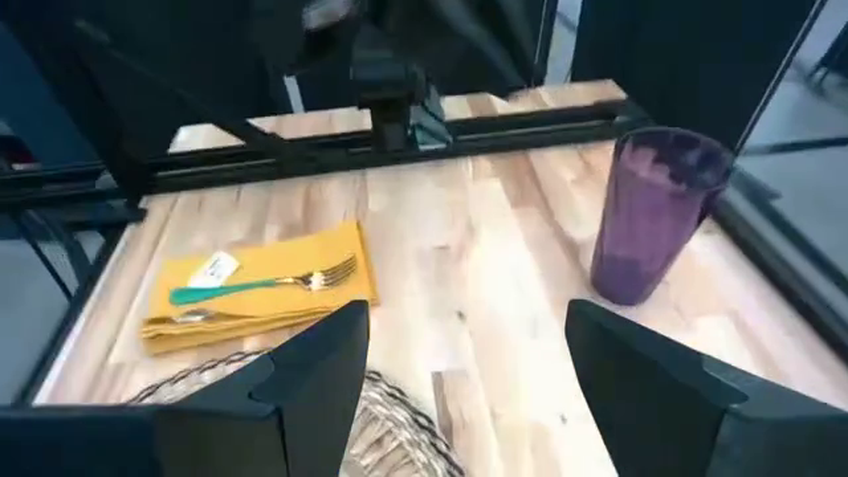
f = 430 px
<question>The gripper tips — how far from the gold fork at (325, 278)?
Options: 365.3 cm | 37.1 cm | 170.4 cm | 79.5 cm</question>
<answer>37.1 cm</answer>
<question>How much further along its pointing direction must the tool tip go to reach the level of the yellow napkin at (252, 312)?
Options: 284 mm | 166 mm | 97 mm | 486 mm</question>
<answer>284 mm</answer>
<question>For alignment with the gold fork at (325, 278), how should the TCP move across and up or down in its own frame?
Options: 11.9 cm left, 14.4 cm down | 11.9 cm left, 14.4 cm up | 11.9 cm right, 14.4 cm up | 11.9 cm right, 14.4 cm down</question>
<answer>11.9 cm left, 14.4 cm down</answer>
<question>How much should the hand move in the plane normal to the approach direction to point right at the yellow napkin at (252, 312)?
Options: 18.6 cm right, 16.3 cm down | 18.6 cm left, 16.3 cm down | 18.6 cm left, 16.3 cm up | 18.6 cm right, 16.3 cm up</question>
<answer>18.6 cm left, 16.3 cm down</answer>
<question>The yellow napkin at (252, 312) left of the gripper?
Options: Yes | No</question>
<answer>Yes</answer>
